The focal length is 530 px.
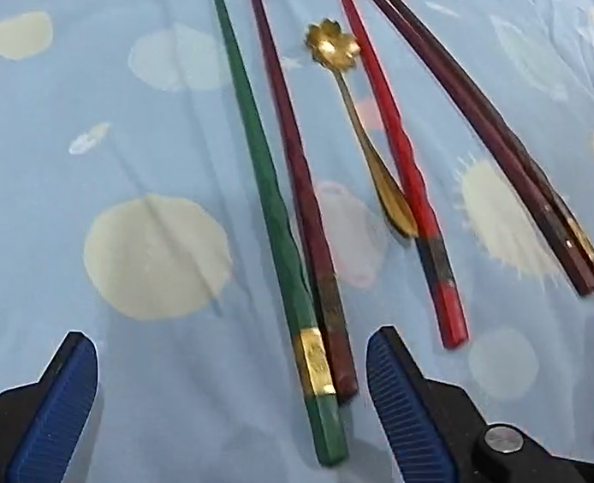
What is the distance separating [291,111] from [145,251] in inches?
3.42

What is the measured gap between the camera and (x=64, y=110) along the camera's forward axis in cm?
19.0

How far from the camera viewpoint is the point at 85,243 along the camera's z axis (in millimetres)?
160

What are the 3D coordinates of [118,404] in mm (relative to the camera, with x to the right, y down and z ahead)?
(-48, 46, 134)

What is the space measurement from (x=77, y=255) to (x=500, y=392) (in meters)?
0.144

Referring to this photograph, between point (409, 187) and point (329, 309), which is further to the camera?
point (409, 187)

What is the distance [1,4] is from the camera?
0.715 feet

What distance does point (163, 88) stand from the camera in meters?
0.207

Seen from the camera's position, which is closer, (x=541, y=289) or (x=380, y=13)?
(x=541, y=289)

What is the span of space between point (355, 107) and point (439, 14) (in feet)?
0.366

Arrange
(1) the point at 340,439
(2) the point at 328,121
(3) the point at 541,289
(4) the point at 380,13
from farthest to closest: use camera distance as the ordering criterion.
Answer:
(4) the point at 380,13
(2) the point at 328,121
(3) the point at 541,289
(1) the point at 340,439

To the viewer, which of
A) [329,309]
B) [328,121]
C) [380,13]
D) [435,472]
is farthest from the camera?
[380,13]

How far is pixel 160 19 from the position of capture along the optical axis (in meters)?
0.232

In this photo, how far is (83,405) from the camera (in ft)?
0.347

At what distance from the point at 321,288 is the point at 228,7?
16.1cm

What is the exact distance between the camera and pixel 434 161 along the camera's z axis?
21.2 centimetres

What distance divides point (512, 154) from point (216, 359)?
0.158m

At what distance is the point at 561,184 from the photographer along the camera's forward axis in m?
0.223

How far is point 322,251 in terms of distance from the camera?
174mm

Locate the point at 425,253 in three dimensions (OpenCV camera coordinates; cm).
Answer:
(4.6, 0.4, 18.3)

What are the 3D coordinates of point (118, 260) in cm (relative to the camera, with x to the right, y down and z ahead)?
(-5.6, 0.7, 15.9)

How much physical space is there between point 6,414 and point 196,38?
7.67 inches

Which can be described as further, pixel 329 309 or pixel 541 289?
pixel 541 289
